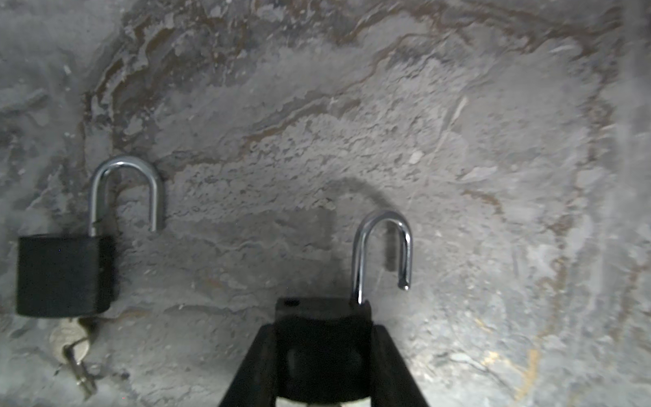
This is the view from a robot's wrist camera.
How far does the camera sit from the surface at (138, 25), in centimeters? 11.2 cm
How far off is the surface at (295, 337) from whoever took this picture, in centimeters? 8.9 cm
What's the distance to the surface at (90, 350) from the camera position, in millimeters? 116 mm
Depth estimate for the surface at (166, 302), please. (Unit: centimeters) 11.5 cm
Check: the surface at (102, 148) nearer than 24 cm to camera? yes
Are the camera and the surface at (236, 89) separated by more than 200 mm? no
